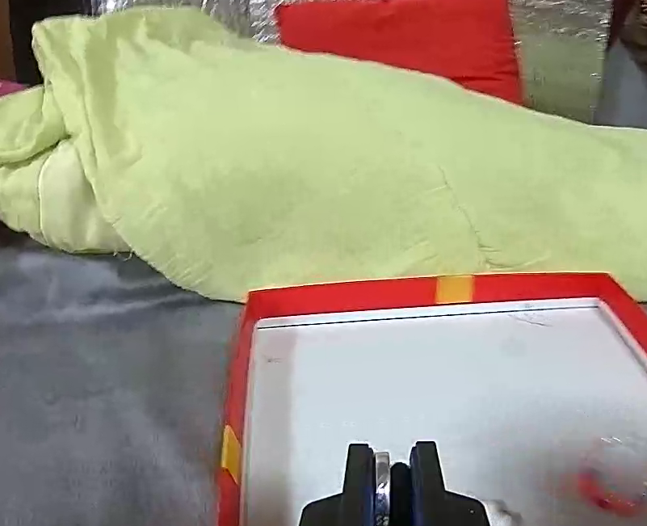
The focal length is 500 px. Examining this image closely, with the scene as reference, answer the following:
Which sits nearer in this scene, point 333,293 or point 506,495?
point 506,495

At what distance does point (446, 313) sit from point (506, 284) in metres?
0.049

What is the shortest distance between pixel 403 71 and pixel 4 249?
0.400 meters

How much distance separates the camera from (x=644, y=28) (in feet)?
2.370

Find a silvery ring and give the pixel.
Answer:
(383, 487)

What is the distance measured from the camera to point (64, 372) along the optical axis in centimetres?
32.0

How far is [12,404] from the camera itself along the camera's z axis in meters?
0.291

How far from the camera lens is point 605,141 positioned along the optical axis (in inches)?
15.20

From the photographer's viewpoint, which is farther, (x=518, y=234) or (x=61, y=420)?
(x=518, y=234)

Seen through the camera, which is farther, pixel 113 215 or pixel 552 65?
pixel 552 65

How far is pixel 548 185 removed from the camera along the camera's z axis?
1.144 feet

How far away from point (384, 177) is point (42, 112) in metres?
0.284

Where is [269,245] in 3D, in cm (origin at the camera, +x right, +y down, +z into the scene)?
(-3.8, -1.3, 35.1)

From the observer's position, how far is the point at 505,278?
1.083 feet

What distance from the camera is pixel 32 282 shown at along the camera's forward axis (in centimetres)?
39.7

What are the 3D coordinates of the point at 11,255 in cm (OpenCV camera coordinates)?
(-29.4, -1.7, 40.1)

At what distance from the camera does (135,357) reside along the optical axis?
0.324 m

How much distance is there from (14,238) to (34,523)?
0.292 m
